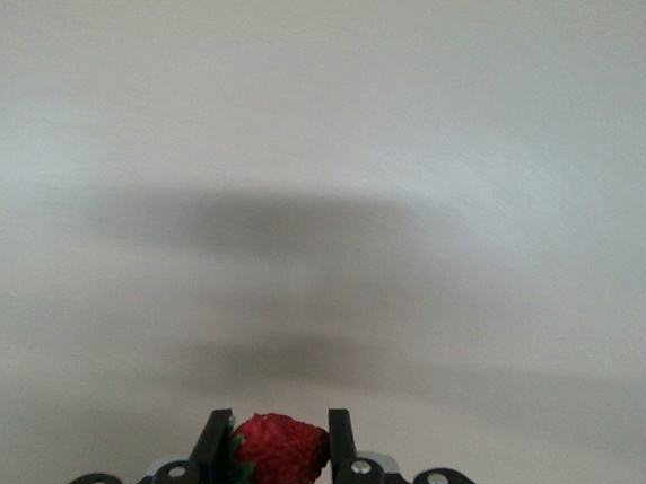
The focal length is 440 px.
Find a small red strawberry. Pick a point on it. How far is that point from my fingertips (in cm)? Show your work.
Where the fingertips would meet: pixel (280, 431), depth ≈ 16.4 cm
Small red strawberry: pixel (279, 454), depth ≈ 13.2 cm
Forward = object depth − fingertip depth = 13.2 − 16.4 = -3.2 cm
Right of the fingertips ≈ 0.2 cm
Down from the fingertips ≈ -0.5 cm
Straight-line distance = √(forward² + right² + down²) = √((-3.2)² + 0.2² + (-0.5)²) = 3.2 cm
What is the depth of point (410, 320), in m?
0.239
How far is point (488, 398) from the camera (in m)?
0.240
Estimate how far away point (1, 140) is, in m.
0.259
